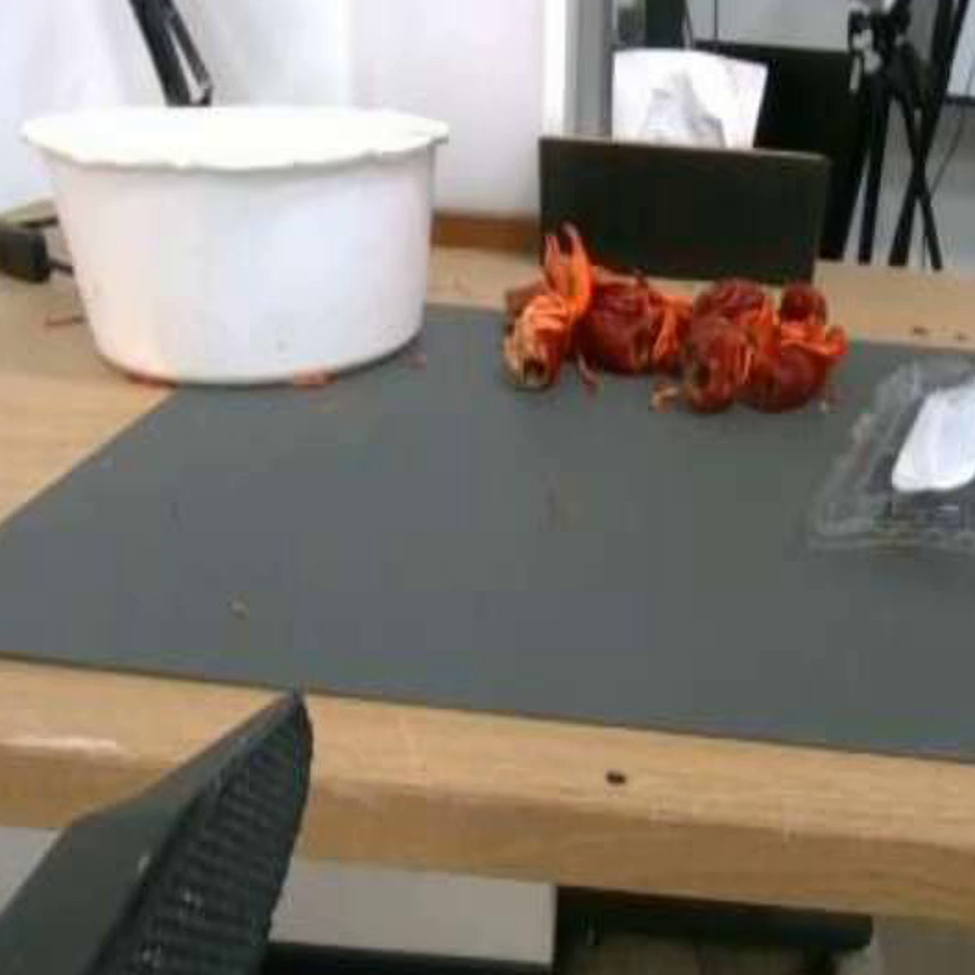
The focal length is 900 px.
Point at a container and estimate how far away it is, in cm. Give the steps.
Pixel: (250, 242)
Edge pixels: (67, 245), (429, 245)
Size in pixels = 429 − 67 = 362 px
Real size ≈ 18.7 cm
Distance from the camera = focal length × real size ÷ size in pixels = 900 × 18.7 ÷ 362 = 46.5 cm
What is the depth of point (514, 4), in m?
0.754
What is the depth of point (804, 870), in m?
0.242
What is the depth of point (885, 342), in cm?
61.4
